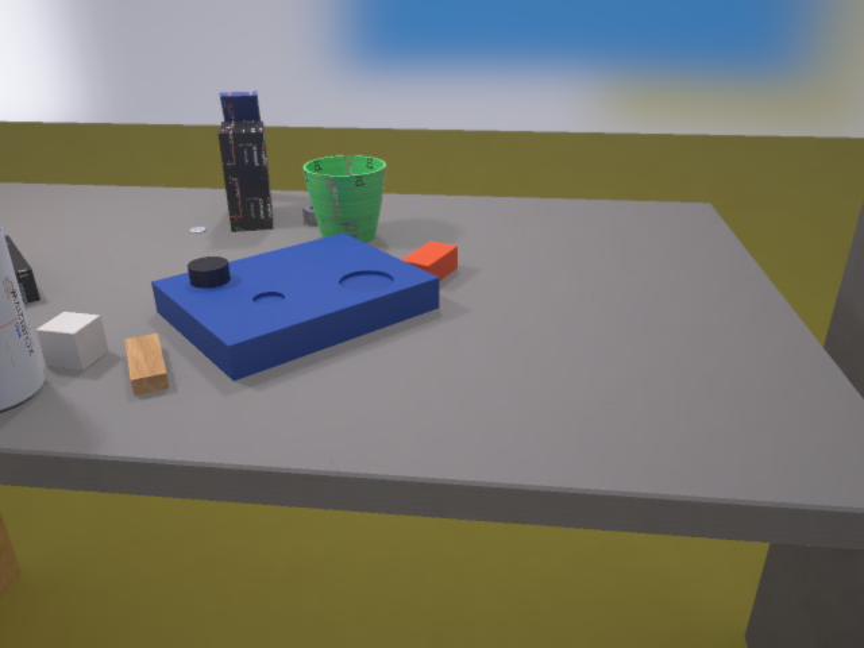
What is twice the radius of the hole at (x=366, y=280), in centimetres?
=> roughly 4.7 cm
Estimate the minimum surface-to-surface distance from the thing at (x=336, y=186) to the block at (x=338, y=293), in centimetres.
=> roughly 3.3 cm
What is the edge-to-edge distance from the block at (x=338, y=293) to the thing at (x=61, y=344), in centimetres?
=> roughly 5.5 cm
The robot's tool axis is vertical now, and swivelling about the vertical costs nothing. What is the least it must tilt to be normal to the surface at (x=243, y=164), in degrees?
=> roughly 90 degrees
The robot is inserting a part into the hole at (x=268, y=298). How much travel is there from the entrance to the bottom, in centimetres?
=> roughly 0.4 cm
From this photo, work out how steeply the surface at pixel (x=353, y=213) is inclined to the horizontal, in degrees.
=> roughly 79 degrees
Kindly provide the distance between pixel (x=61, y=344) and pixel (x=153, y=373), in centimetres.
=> roughly 8.1 cm
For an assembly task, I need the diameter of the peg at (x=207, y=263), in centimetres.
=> roughly 3.4 cm
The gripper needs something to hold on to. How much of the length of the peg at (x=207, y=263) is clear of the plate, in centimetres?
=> roughly 1.6 cm
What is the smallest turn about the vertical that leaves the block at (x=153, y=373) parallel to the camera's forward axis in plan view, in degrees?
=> roughly 24 degrees
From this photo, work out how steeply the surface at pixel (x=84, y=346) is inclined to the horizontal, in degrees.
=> roughly 89 degrees
